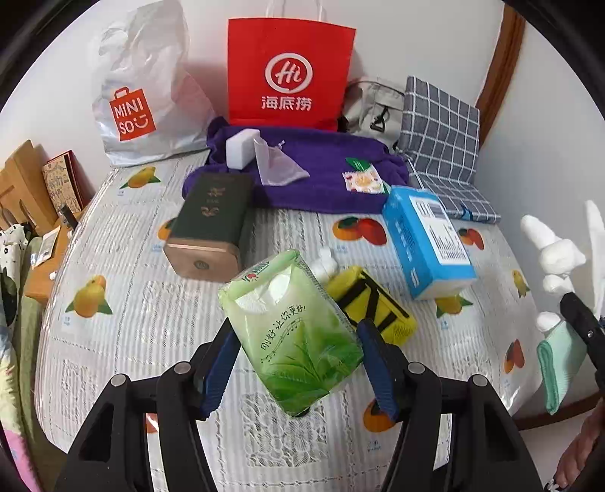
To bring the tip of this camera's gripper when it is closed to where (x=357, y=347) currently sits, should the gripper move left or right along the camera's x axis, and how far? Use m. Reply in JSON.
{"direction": "right", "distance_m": 0.029}

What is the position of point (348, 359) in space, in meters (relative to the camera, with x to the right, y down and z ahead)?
(0.023, 0.046, 0.102)

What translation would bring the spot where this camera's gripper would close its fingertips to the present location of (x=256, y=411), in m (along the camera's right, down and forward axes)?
(-0.039, 0.104, 0.053)

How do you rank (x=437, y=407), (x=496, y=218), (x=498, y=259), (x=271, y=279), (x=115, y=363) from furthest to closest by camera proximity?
(x=496, y=218) > (x=498, y=259) > (x=115, y=363) > (x=271, y=279) > (x=437, y=407)

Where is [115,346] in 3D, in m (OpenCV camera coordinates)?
(-0.206, 0.094, 0.187)

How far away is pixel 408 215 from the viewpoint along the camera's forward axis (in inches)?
10.86

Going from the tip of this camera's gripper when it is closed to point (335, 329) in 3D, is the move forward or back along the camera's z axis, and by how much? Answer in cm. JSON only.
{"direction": "back", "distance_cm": 2.6}

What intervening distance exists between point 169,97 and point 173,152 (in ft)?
0.40

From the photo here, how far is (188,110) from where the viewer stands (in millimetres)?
310

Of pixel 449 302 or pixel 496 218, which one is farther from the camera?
pixel 496 218

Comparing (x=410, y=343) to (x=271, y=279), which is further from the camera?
(x=410, y=343)

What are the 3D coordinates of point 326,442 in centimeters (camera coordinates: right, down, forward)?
(2.6, 17.0, 17.2)

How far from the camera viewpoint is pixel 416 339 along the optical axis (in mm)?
241

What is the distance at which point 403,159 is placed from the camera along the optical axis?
404 millimetres

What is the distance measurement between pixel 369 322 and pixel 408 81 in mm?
476

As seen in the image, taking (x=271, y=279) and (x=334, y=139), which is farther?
(x=334, y=139)

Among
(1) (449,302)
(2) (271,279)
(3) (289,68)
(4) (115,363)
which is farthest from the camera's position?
(3) (289,68)

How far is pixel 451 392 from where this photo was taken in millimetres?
62

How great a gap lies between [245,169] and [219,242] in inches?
8.04

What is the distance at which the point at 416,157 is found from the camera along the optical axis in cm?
40.9

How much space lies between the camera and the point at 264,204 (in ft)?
1.03

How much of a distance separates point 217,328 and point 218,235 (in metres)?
0.10

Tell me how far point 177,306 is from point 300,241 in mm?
172

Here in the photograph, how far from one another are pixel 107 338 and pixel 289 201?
11.63 inches

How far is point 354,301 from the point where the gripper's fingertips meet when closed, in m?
0.13

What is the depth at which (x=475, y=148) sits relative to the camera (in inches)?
16.10

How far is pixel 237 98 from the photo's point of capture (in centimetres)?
35.5
